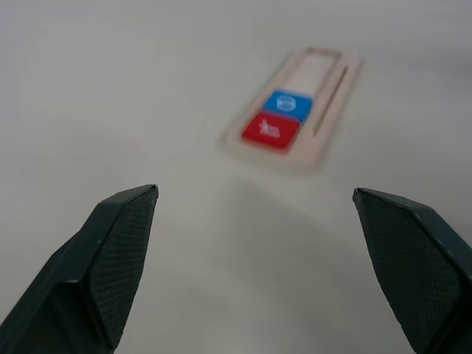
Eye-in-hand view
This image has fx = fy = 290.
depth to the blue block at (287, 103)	20.9 centimeters.
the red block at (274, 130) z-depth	19.3 centimeters.
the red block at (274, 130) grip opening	3.2 centimeters.
